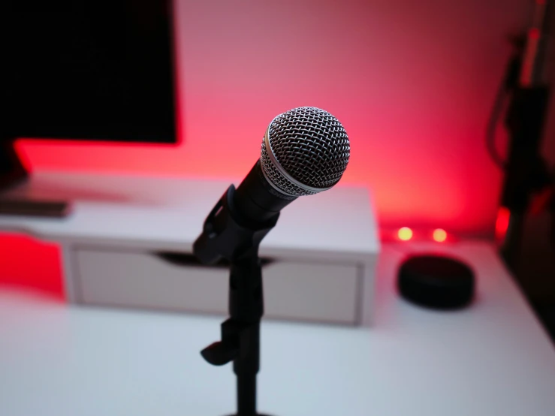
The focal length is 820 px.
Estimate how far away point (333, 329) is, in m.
0.841
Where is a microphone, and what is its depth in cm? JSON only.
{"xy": [275, 182], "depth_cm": 56.6}
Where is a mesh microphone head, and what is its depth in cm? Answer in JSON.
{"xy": [304, 152], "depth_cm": 55.4}
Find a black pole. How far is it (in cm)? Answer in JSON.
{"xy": [248, 323], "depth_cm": 63.5}
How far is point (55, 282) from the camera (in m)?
0.933
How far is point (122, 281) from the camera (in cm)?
86.5
